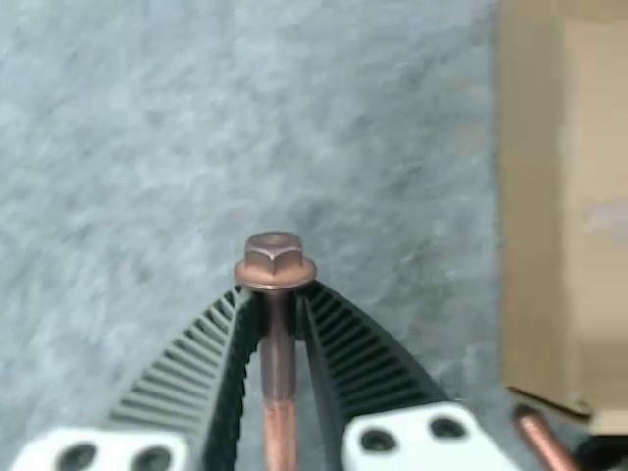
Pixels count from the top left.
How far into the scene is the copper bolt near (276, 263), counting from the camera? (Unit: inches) 4.3 in
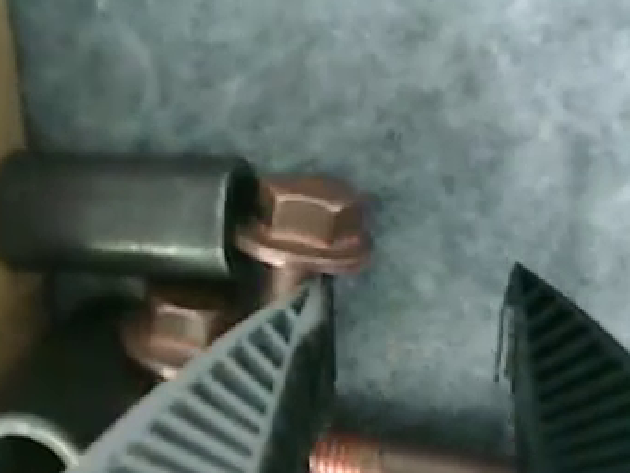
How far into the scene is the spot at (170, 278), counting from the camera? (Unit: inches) 4.6 in
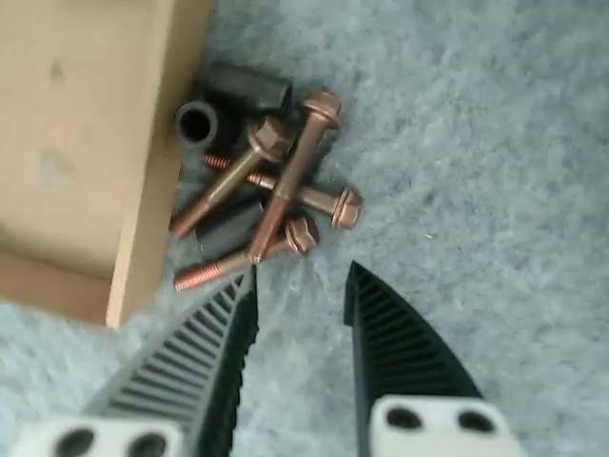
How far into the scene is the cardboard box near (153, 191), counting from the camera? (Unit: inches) 7.0 in
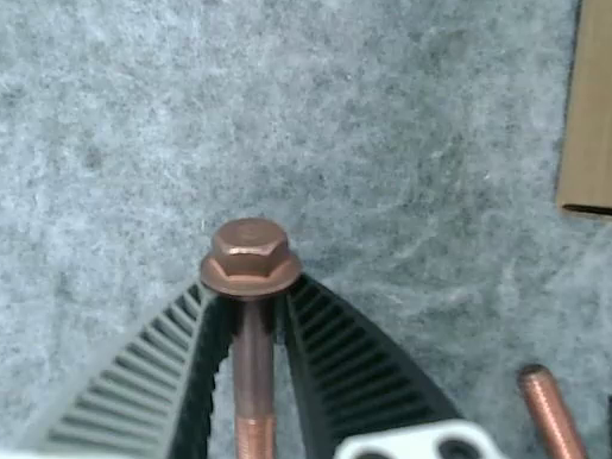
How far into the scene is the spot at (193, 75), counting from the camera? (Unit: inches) 5.2 in
